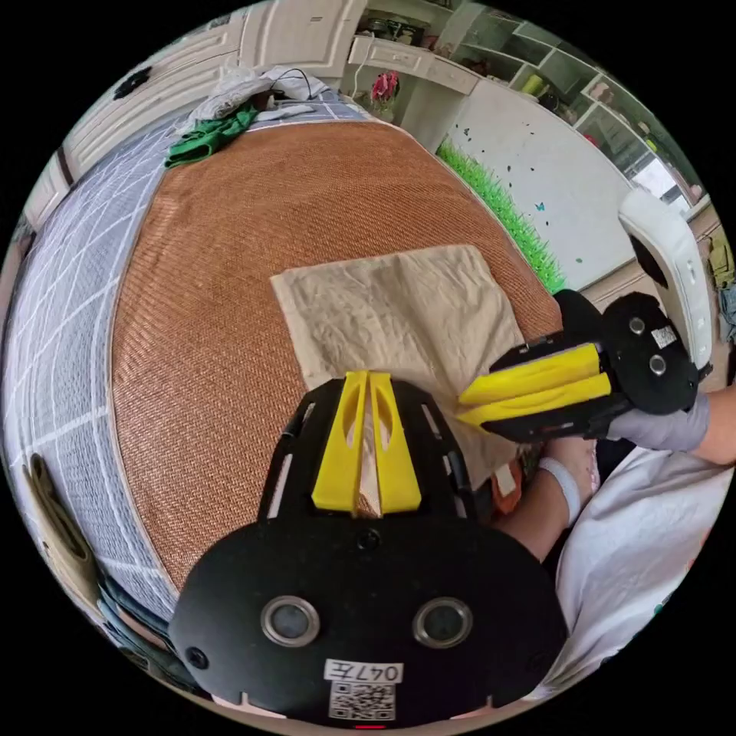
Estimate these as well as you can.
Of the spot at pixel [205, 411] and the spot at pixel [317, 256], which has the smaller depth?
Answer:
The spot at pixel [205, 411], I think.
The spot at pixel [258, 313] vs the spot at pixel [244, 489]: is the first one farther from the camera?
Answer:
yes
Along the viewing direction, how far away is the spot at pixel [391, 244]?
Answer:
The camera is 12.2 in from the spot at pixel [391, 244].
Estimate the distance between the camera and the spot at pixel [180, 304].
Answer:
Somewhere near 8.7 in.
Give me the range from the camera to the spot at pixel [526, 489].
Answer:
Looks like 9.5 in.
